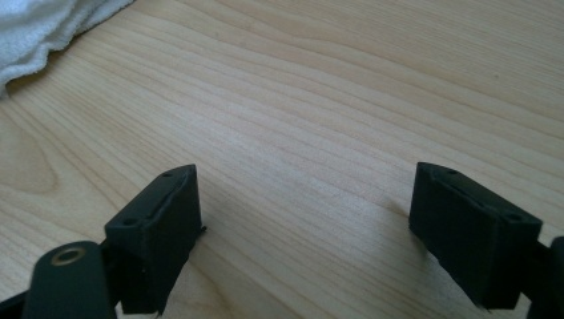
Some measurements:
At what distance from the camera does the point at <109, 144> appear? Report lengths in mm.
120 mm.
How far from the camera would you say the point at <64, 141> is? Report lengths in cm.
12.0 cm.
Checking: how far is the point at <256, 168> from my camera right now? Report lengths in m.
0.115 m.
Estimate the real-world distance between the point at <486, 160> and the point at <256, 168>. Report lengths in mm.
94 mm.
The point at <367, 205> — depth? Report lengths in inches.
4.2 in.
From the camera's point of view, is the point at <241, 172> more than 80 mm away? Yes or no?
Yes.
